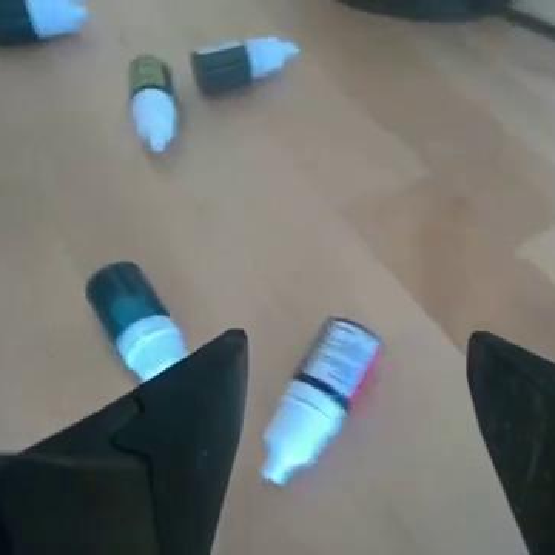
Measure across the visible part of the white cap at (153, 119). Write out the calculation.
Physical size ≈ 1.7 cm
Opposite edges: (135, 126), (176, 112)
Apparent size = √((176 − 135)² + (126 − 112)²) = 43 px
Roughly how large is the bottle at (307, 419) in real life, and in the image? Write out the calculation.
Physical size ≈ 4.9 cm
Opposite edges: (274, 482), (358, 325)
Apparent size = √((358 − 274)² + (482 − 325)²) = 178 px
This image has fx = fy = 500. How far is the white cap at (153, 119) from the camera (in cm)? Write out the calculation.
Depth = focal length × physical size ÷ apparent size = 500 × 1.7 ÷ 43 = 19.8 cm
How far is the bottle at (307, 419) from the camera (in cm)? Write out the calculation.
Depth = focal length × physical size ÷ apparent size = 500 × 4.9 ÷ 178 = 13.8 cm
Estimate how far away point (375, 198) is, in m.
0.20
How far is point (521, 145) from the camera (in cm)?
22.2
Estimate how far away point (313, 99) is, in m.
0.23
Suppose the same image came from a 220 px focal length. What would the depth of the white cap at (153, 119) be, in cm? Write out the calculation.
Depth = focal length × physical size ÷ apparent size = 220 × 1.7 ÷ 43 = 8.7 cm
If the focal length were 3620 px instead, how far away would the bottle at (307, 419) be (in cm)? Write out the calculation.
Depth = focal length × physical size ÷ apparent size = 3620 × 4.9 ÷ 178 = 99.7 cm
